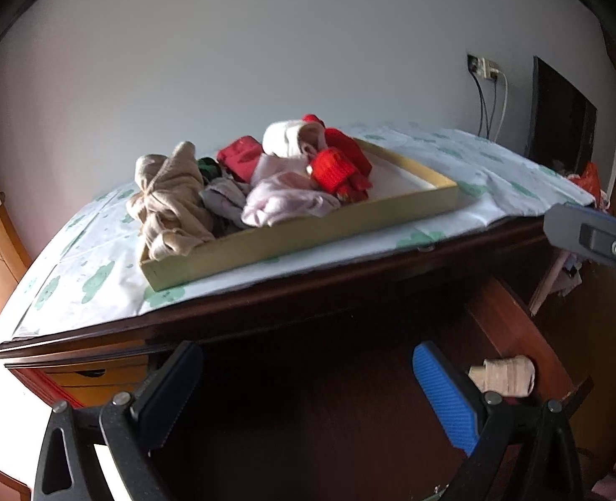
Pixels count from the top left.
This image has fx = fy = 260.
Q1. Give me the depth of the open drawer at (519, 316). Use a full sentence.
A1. Relative to the camera, the open drawer at (519, 316) sits at a depth of 21.7 cm.

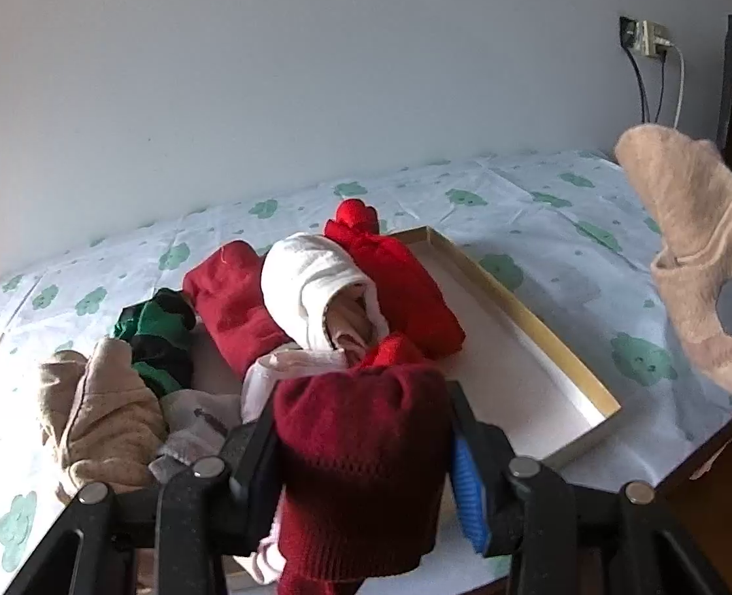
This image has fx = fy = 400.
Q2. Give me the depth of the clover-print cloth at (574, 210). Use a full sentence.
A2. Relative to the camera, the clover-print cloth at (574, 210) sits at a depth of 46.0 cm.

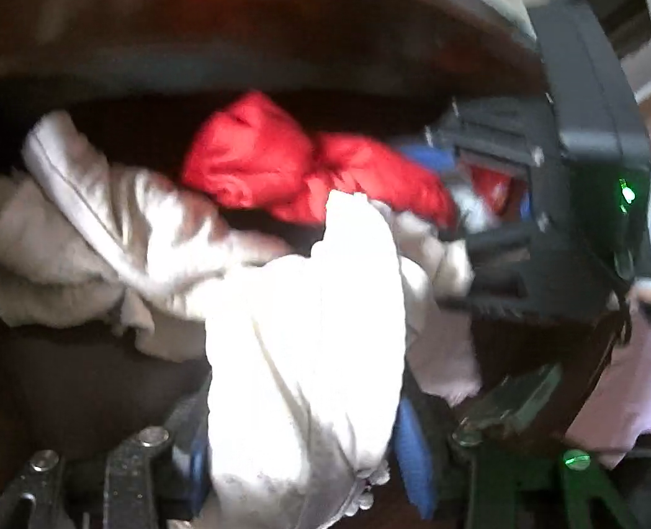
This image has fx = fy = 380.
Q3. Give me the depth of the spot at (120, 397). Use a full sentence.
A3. Relative to the camera, the spot at (120, 397) sits at a depth of 16.8 cm.

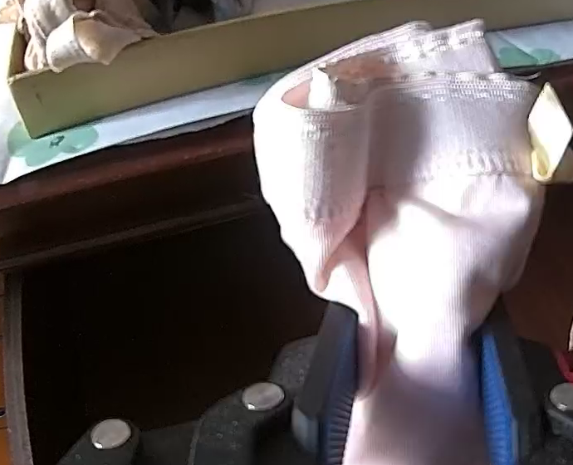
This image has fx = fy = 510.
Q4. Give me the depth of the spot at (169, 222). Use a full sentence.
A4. Relative to the camera, the spot at (169, 222) sits at a depth of 23.1 cm.

